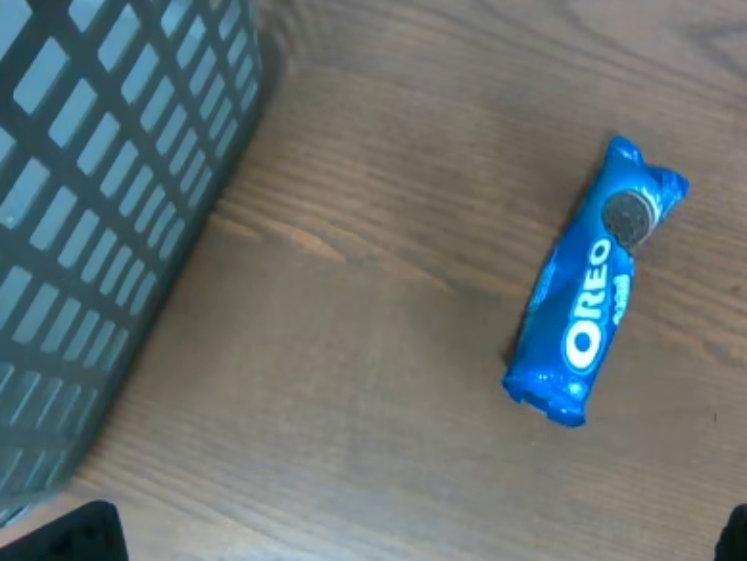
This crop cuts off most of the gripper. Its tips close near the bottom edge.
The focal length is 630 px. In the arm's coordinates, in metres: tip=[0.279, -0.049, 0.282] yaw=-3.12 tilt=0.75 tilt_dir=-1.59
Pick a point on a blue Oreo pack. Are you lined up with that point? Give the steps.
Blue Oreo pack: pixel (577, 306)
Spot straight below the gripper: (397, 513)
Gap right in the picture ≈ 0.107 m
Gap up in the picture ≈ 0.123 m
Picture right, in the arm's axes = (cos(yaw), sin(yaw)) = (cos(-3.12), sin(-3.12)) = (-1.000, -0.022)
Picture up, in the arm's axes = (-sin(yaw), cos(yaw)) = (0.022, -1.000)
Move = gap right · picture right + gap up · picture up = 0.107 · (-1.000, -0.022) + 0.123 · (0.022, -1.000) = (-0.104, -0.125) m
Target = tip + move = (0.279, -0.049) + (-0.104, -0.125) = (0.175, -0.174) m
Length of the move = √((-0.104)² + (-0.125)²) = 0.163 m
Lined up (within 0.02 m)? 0.163 ≥ 0.02, so no
